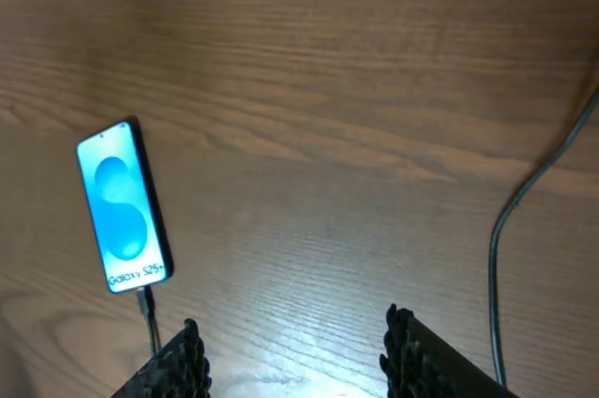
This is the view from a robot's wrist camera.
What's the distance between the gripper's fingertips and the smartphone located at column 123, row 203?
(A) 64.7 inches
(B) 12.5 inches
(C) 37.4 inches
(D) 21.7 inches
B

